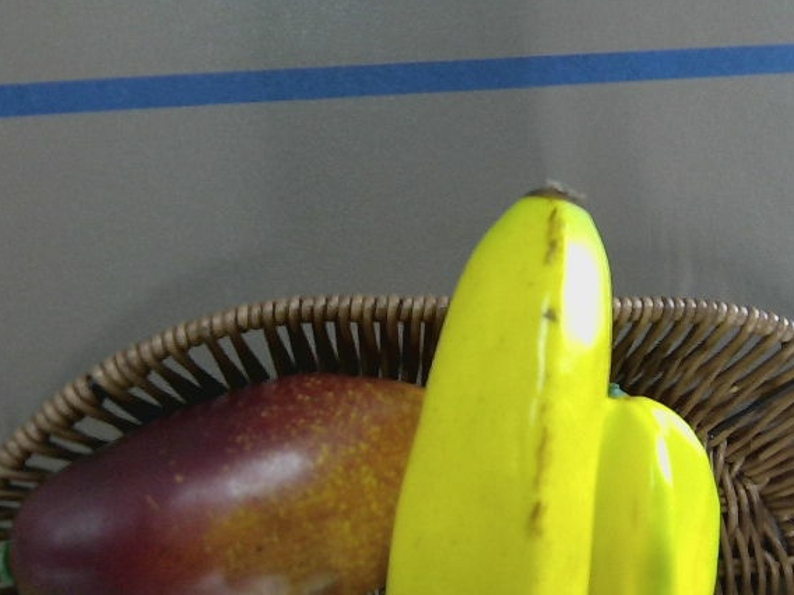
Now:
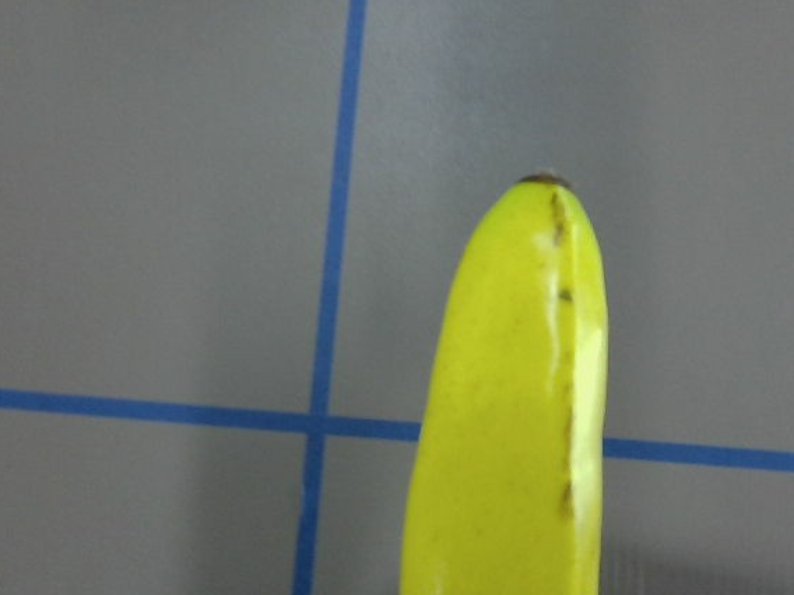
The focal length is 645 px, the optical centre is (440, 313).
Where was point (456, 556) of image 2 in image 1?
moved
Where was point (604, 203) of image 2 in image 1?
out of view
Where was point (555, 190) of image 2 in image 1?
moved
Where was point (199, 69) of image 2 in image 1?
out of view
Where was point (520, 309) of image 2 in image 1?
moved
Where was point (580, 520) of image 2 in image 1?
moved
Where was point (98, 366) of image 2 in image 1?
out of view
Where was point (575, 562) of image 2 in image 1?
moved
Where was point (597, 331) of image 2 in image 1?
moved
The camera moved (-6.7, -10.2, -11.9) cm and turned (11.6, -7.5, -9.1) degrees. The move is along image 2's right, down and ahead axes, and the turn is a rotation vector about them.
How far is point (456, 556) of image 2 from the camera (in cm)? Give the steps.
Match in image 1: it moved, so can't triangulate
Estimated depth ≈ 15.2 cm
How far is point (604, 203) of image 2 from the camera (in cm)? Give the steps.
Match in image 1: out of view, so can't triangulate
Estimated depth ≈ 36.1 cm
